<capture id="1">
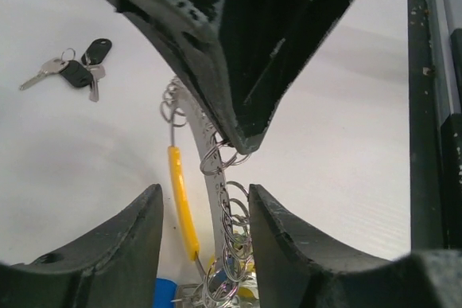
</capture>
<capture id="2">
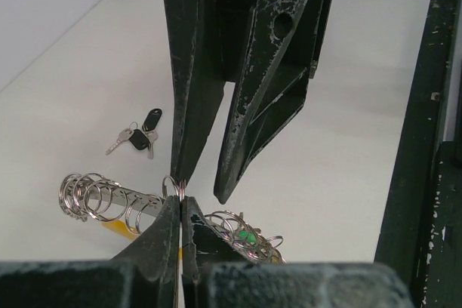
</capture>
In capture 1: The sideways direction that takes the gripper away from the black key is right.
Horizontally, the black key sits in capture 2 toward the left.
